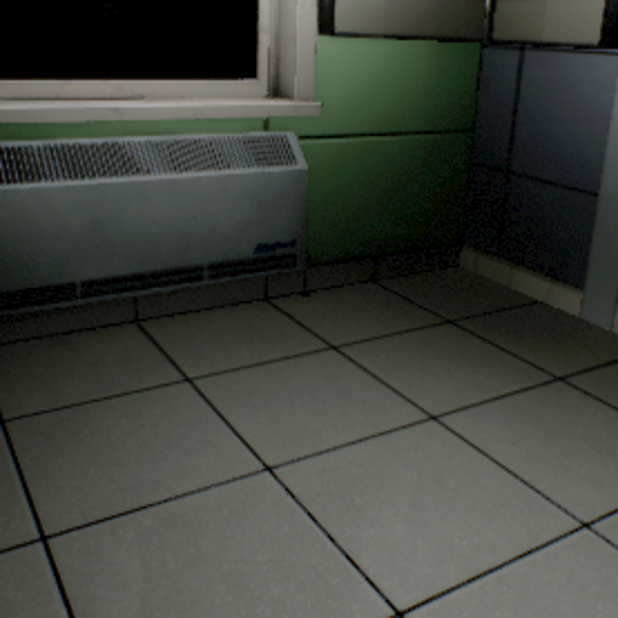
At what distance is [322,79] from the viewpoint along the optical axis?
2543 millimetres

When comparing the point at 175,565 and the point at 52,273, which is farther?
the point at 52,273

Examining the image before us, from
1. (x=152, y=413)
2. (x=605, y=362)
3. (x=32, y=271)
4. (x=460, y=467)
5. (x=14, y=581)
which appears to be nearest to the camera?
(x=14, y=581)

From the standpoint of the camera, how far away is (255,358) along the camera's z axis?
2.25 m

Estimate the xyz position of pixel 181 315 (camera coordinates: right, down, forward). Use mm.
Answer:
(-447, 13, 2550)

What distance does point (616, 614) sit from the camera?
4.35ft

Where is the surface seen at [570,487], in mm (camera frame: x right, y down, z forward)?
(608, 406, 1678)

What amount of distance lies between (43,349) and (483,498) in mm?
1404

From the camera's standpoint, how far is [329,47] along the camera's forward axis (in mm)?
2513

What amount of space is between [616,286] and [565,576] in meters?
1.38

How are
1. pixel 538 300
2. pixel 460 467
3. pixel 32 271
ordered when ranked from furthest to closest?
pixel 538 300 > pixel 32 271 > pixel 460 467

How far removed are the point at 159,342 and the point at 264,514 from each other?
93cm

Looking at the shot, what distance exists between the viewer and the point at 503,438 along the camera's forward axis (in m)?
1.87

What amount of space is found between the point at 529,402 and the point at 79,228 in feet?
4.66

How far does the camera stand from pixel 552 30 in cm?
250

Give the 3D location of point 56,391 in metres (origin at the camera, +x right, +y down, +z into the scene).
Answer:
(-0.69, 0.22, 2.01)

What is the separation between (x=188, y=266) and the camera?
93.8 inches

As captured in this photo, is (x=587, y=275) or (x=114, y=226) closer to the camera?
(x=114, y=226)

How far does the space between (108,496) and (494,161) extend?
207cm

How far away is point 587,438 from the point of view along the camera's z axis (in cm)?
188

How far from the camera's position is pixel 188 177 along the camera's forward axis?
2.27 m

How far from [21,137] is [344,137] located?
1.15m

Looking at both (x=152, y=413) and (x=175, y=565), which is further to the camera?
(x=152, y=413)
